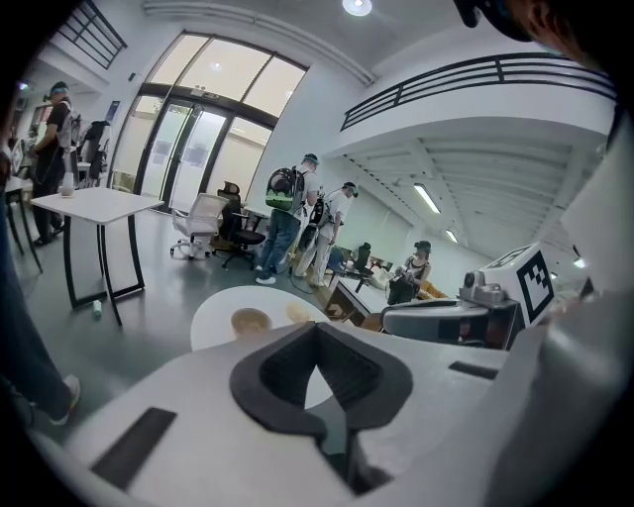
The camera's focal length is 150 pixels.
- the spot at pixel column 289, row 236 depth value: 5.6 feet
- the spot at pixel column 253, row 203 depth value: 9.3 feet
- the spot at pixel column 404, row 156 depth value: 6.9 feet
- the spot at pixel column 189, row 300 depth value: 3.4 feet
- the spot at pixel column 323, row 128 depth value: 9.2 feet
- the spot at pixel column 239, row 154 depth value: 8.5 feet
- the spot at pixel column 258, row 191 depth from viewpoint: 9.2 feet
